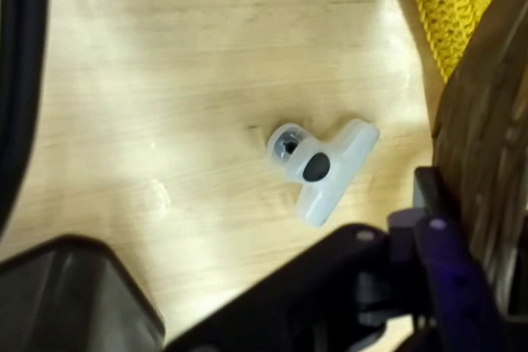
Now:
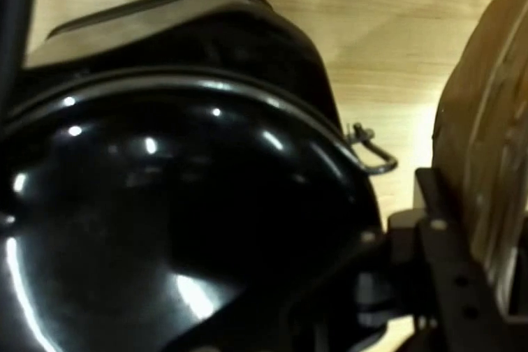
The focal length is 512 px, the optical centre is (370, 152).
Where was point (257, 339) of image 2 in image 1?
on the gripper
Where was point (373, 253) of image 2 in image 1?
on the gripper
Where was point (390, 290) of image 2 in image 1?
on the gripper
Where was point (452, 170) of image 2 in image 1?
on the gripper
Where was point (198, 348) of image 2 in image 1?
on the gripper
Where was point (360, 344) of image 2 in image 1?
on the gripper
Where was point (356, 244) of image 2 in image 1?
on the gripper
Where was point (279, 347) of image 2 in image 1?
on the gripper
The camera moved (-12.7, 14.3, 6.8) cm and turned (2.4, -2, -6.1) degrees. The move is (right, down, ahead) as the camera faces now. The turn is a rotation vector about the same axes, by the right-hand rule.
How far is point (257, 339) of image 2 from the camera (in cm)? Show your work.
Same point in image 1: it moves with the camera, so can't triangulate
Depth ≈ 8.8 cm
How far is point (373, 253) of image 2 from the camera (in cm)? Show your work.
Same point in image 1: it moves with the camera, so can't triangulate
Depth ≈ 11.5 cm
